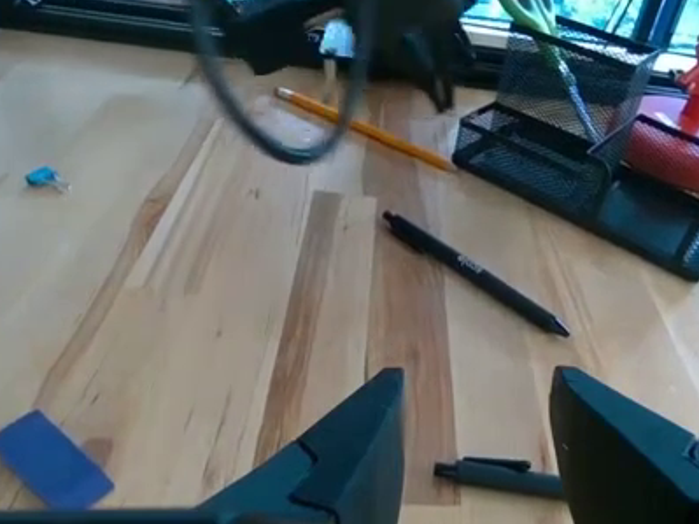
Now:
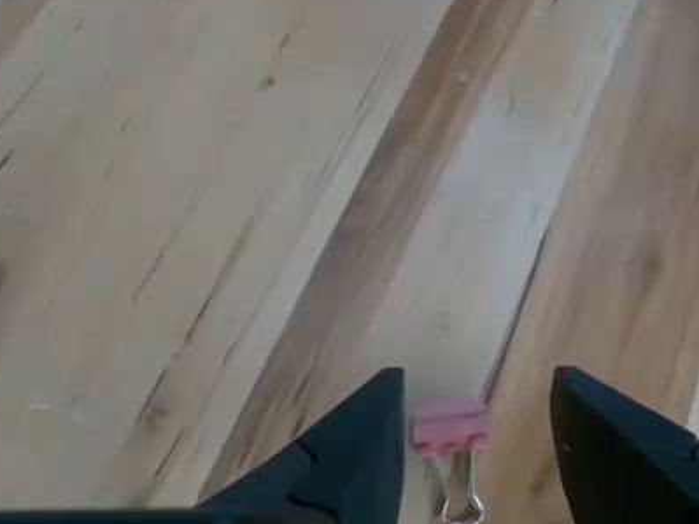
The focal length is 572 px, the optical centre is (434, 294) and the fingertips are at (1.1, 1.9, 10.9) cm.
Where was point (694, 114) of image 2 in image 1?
[411, 298]
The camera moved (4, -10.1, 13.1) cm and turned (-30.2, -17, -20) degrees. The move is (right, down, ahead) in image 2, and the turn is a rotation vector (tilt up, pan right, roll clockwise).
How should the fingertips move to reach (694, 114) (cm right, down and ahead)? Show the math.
Match in image 1: (411, 298)
Lens distortion: small
With the camera's turn undone = (411, 298) rotated by (30.2, 17, 20) degrees = (656, -11)
Parallax in y = -11 - 114 = -125 px
Pixels from centre = -11 - 294 = -305 px
Depth = (focal length * move down - pixels from centre * move ahead) / parallax = (572 * (-10.1) - (-305) * 13.1) / (-125) = (-5777.2 - (-3995.5)) / (-125) = -1781.7 / (-125) = 14.3 cm
Right of the camera = (x - centre x) * depth / focal length = (694 - 434) * 14.3 / 572 = 6.5 cm
Down from the camera = (y - centre y) * depth / focal length = (114 - 294) * 14.3 / 572 = -4.5 cm
From the fingertips = (right, down, depth) - fingertips = (6.5, -4.5, 14.3) - (1.1, 1.9, 10.9) = (5.4, -6.4, 3.4) cm
Would the fingertips close on that exact spot? no
